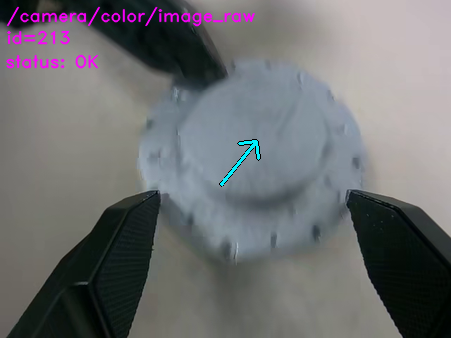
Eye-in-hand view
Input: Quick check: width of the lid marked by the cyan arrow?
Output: 82 mm.
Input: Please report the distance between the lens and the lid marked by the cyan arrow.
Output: 106 mm.
